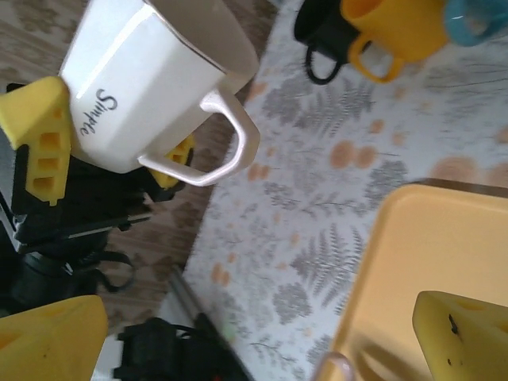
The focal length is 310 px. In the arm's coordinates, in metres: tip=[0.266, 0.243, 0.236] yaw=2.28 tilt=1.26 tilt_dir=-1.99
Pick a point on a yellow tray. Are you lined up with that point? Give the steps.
Yellow tray: pixel (440, 238)
Going straight down, the gripper lands: right of the image
Gap right in the image: about -0.023 m
Gap up in the image: about 0.090 m
Image right, in the arm's axes = (cos(yaw), sin(yaw)) = (cos(2.28), sin(2.28)) = (-0.651, 0.759)
Image up, in the arm's axes = (-sin(yaw), cos(yaw)) = (-0.759, -0.651)
Move = gap right * image right + gap up * image up = -0.023 * (-0.651, 0.759) + 0.090 * (-0.759, -0.651) = (-0.053, -0.076) m
Goal = tip + move = (0.266, 0.243) + (-0.053, -0.076) = (0.213, 0.167) m
Length of the move = sqrt((-0.053)^2 + (-0.076)^2) = 0.093 m
Lined up (within 0.02 m)? 0.093 >= 0.02, so no
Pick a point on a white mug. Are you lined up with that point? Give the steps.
White mug: pixel (151, 67)
Going straight down, the gripper lands: right of the image
Gap right in the image: about -0.014 m
Gap up in the image: about 0.096 m
Image right, in the arm's axes = (cos(yaw), sin(yaw)) = (cos(2.28), sin(2.28)) = (-0.651, 0.759)
Image up, in the arm's axes = (-sin(yaw), cos(yaw)) = (-0.759, -0.651)
Move = gap right * image right + gap up * image up = -0.014 * (-0.651, 0.759) + 0.096 * (-0.759, -0.651) = (-0.064, -0.073) m
Goal = tip + move = (0.266, 0.243) + (-0.064, -0.073) = (0.202, 0.170) m
Length of the move = sqrt((-0.064)^2 + (-0.073)^2) = 0.097 m
Lined up (within 0.02 m)? 0.097 >= 0.02, so no
